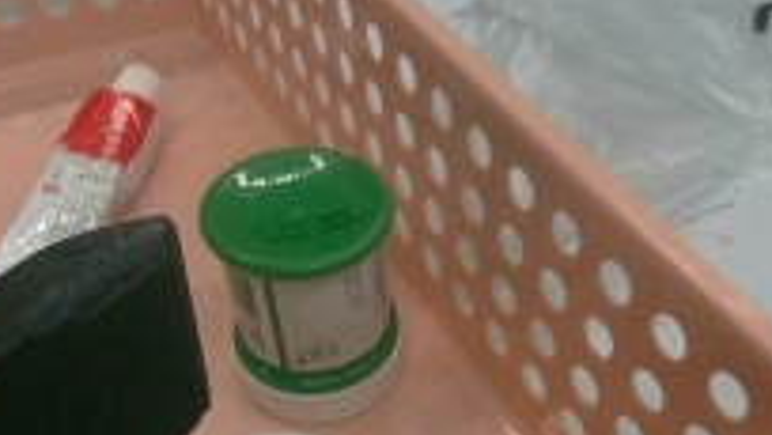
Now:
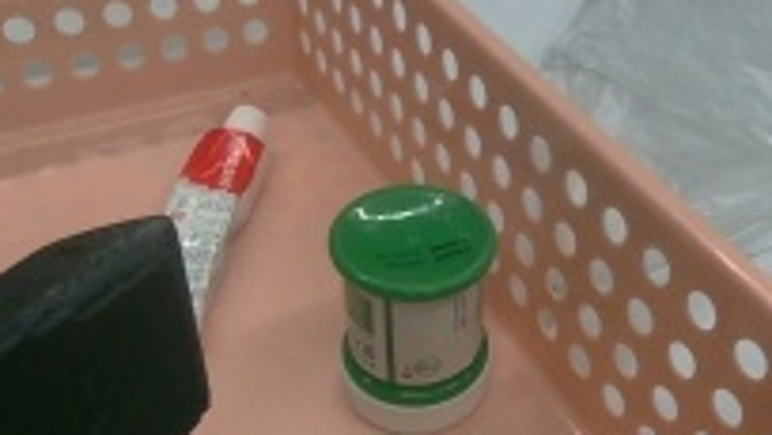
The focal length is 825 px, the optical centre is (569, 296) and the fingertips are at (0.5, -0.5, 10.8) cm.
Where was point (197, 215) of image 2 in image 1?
[74, 187]
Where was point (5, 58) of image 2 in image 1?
out of view
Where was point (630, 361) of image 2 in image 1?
[546, 338]
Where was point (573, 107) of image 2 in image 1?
[481, 59]
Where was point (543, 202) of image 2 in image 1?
[448, 164]
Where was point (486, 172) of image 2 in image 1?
[390, 132]
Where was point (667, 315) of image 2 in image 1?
[581, 289]
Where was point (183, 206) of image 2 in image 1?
[59, 177]
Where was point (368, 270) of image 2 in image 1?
[244, 246]
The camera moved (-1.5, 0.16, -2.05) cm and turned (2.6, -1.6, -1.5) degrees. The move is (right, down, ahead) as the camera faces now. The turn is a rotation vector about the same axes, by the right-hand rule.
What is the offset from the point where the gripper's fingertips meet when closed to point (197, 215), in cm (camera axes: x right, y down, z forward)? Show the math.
Same point in image 1: (74, 187)
Lens distortion: small
Corrected for the turn = (74, 187) rotated by (-2.6, 1.6, 1.5) degrees = (110, 214)
Disparity in x = 110 − 197 = -87 px
Pixels from centre = 110 − 569 = -459 px
Depth = (focal length × move right − pixels from centre × move ahead) ÷ disparity = (825 × (-1.5) − (-459) × (-2.05)) ÷ (-87) = (-1237.5 − 940.95) ÷ (-87) = -2178.45 ÷ (-87) = 25.0 cm
Right of the camera = (x − centre x) × depth ÷ focal length = (197 − 569) × 25.0 ÷ 825 = -11.3 cm
Down from the camera = (y − centre y) × depth ÷ focal length = (215 − 296) × 25.0 ÷ 825 = -2.5 cm
From the fingertips = (right, down, depth) − fingertips = (-11.3, -2.5, 25.0) − (0.5, -0.5, 10.8) = (-11.8, -2.0, 14.2) cm
Between the fingers? no
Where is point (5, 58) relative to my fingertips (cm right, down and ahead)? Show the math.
Same point in image 1: out of view, so can't triangulate
Depth ≈ 26.8 cm
Right of the camera ≈ -18.5 cm
Down from the camera ≈ -7.8 cm
From the fingertips = (right, down, depth) − fingertips = (-18.5, -7.8, 26.8) − (0.5, -0.5, 10.8) = (-19.0, -7.3, 16.0) cm
Between the fingers? no
